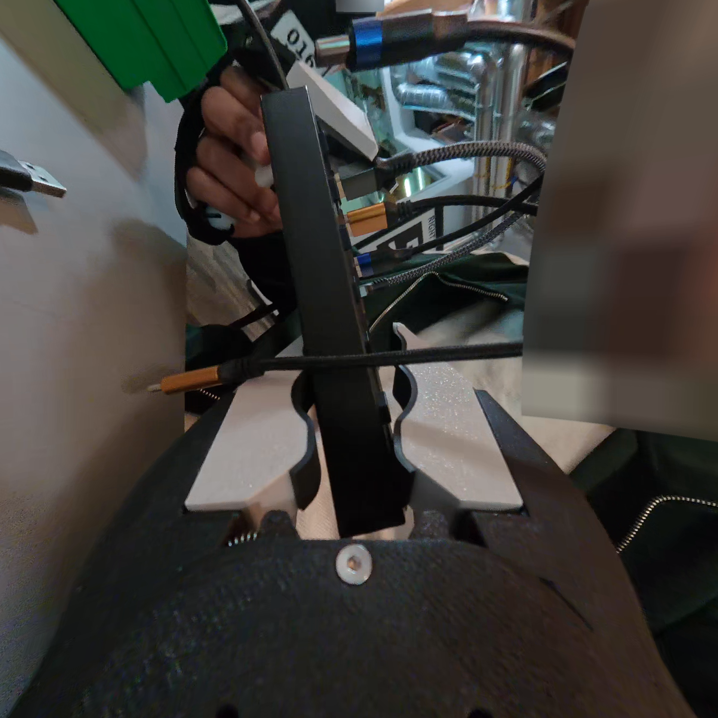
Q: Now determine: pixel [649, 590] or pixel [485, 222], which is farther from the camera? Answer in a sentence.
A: Pixel [649, 590] is further.
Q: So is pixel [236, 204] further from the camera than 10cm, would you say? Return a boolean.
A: true
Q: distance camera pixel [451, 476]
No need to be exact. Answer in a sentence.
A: It's about 7cm away.
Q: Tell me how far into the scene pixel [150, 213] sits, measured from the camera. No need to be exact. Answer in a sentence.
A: I'd estimate 21cm.
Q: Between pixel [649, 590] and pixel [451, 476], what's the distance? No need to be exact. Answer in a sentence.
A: I'd say 25cm.
